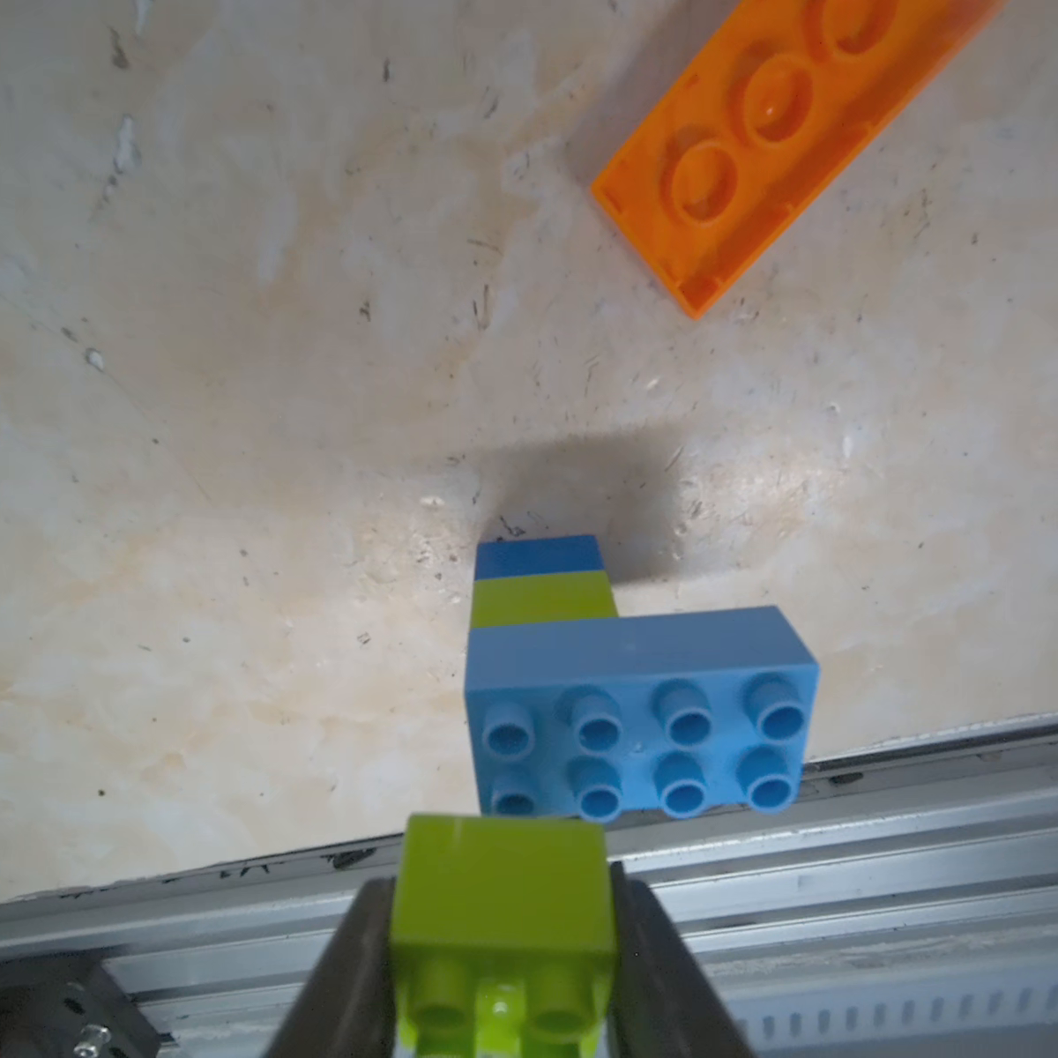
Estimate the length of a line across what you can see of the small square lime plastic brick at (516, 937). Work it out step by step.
Actual size ≈ 3.0 cm
Edge pixels: (390, 934), (615, 941)
Apparent size = √((615 − 390)² + (941 − 934)²) = 225 px
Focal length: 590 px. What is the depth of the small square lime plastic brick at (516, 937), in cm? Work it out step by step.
Distance from the camera = focal length × actual size ÷ apparent size = 590 × 3.0 ÷ 225 = 7.9 cm
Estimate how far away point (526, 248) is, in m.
0.123
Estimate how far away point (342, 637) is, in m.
0.167
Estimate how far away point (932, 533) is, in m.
0.149
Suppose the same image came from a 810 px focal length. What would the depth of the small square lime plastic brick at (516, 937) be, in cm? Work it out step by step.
Distance from the camera = focal length × actual size ÷ apparent size = 810 × 3.0 ÷ 225 = 10.8 cm
